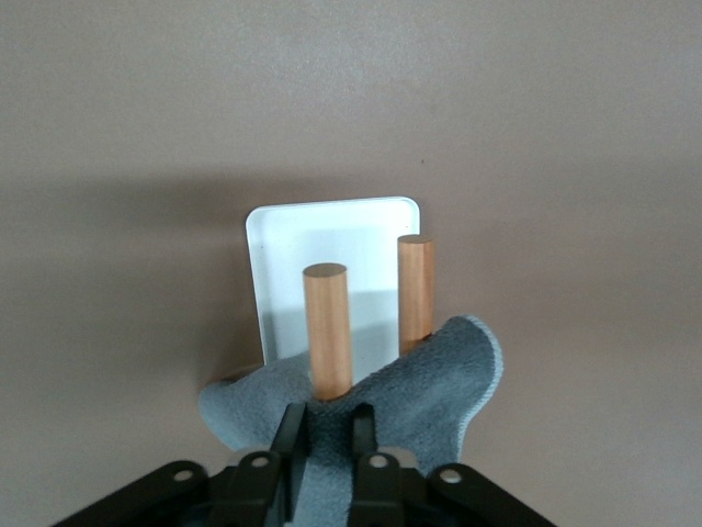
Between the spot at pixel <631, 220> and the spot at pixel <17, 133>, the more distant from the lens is the spot at pixel <631, 220>.
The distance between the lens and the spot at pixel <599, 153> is 284mm.
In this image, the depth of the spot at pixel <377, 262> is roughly 275mm.
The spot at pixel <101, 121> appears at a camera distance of 223mm.
